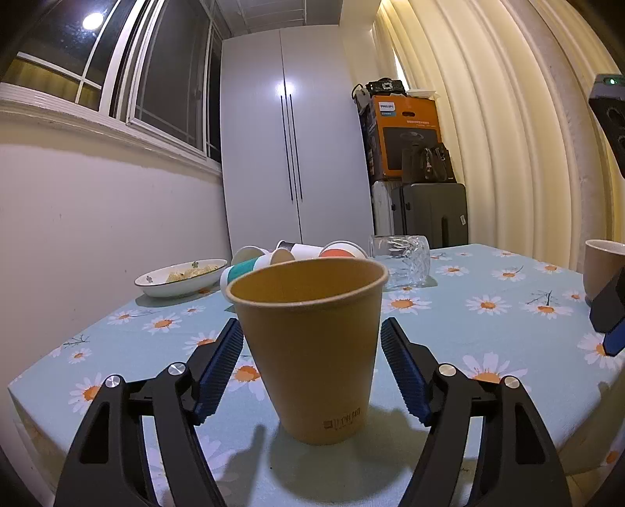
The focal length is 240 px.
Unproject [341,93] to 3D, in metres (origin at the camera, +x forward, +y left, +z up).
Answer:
(1.433, -0.196, 1.217)

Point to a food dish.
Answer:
(182,275)

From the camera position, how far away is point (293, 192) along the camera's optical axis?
157.5 centimetres

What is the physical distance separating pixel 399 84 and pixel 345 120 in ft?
1.558

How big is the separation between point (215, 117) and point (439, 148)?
60.91 inches

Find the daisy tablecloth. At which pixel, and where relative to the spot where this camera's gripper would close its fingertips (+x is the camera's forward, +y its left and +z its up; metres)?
(488,343), offset (0.024, -0.145, -0.034)

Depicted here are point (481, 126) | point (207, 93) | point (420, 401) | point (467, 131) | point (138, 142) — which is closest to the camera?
point (420, 401)

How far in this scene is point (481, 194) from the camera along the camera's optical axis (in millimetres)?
977

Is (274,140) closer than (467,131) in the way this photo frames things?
No

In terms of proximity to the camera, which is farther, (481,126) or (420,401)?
(481,126)

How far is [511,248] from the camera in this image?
82.8 cm

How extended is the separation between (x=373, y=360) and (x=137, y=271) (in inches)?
35.04

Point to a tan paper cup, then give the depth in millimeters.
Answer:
[312, 347], 78 millimeters

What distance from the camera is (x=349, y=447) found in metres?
0.095

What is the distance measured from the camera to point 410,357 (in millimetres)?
83

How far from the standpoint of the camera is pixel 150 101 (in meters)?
0.737

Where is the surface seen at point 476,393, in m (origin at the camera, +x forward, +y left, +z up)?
(0.061, -0.057, -0.046)

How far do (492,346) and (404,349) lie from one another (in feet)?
0.423

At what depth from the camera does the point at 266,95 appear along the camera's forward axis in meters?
1.428

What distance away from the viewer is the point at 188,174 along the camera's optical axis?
1114 millimetres
